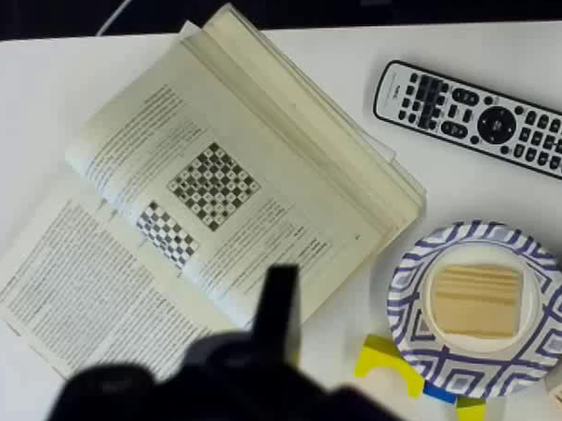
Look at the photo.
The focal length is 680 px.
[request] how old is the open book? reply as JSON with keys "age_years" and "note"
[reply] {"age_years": null, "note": "can't tell the book's age from the photo"}
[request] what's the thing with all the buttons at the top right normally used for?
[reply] It's a remote control, used to operate a device such as a TV or projector from a distance.
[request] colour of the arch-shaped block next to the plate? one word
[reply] Yellow
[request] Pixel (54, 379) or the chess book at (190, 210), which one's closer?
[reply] The chess book at (190, 210)
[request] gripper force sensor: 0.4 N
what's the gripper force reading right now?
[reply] The gripper force sensor reads 0.4 N.
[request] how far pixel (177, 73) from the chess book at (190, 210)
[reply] About 11.6 centimetres
